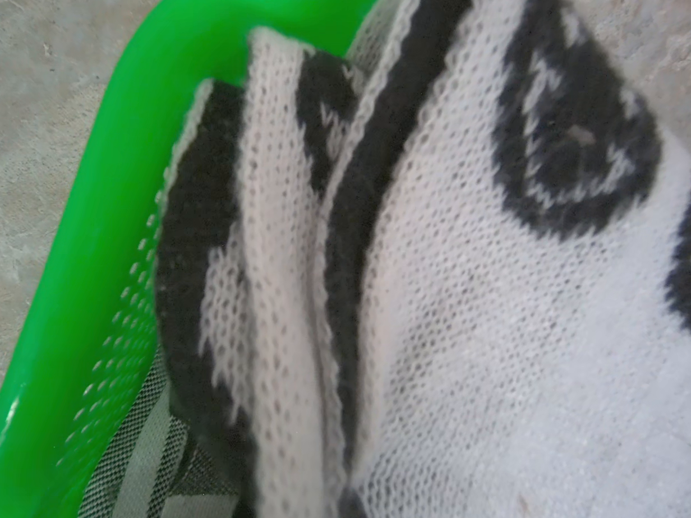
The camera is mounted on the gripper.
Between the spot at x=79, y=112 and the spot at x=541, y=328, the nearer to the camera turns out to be the spot at x=541, y=328.
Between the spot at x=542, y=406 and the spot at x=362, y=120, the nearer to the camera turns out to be the spot at x=362, y=120.
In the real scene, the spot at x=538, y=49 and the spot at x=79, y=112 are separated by 17.8 cm, point to point.
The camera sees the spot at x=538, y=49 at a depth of 7.4 cm.
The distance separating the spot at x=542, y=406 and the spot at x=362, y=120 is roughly 7.7 cm.
